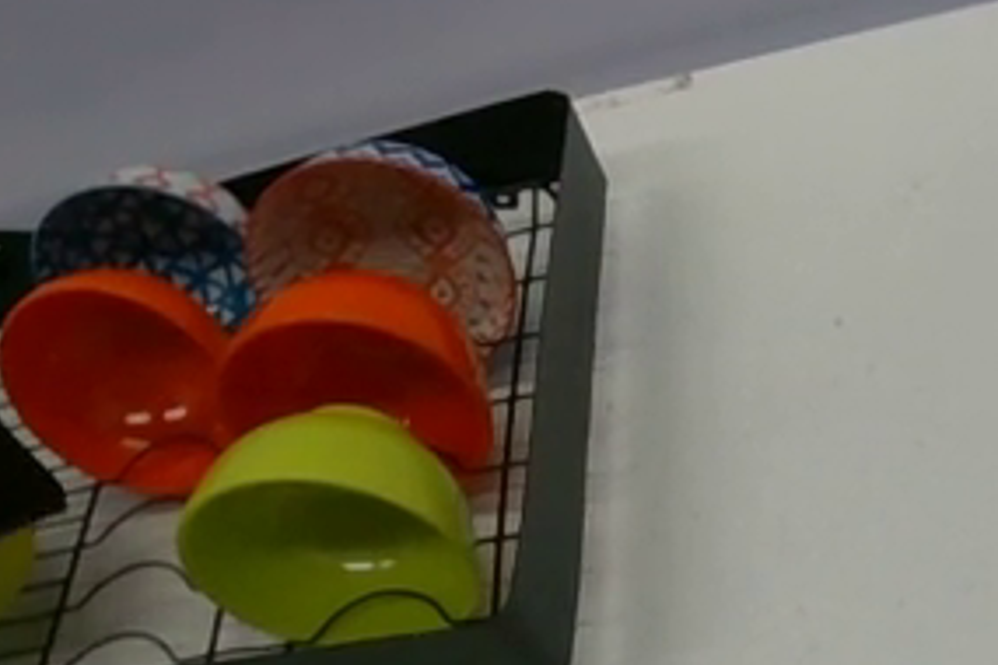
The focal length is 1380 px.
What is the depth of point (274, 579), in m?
0.533
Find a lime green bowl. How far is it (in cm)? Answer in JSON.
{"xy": [327, 526], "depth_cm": 51.9}
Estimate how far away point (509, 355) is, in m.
0.607
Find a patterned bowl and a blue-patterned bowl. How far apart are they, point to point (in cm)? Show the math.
Patterned bowl: pixel (383, 208), depth ≈ 56.3 cm
Blue-patterned bowl: pixel (173, 225), depth ≈ 60.2 cm
Gap across the image ≈ 9.8 cm
Depth gap = 60.2 - 56.3 = 3.9 cm
Straight-line distance = √(gap across the image² + depth gap²) = √(9.8² + 3.9²) = 10.5 cm
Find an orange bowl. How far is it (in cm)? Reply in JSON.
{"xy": [110, 351], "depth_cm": 62.2}
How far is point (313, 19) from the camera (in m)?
0.725
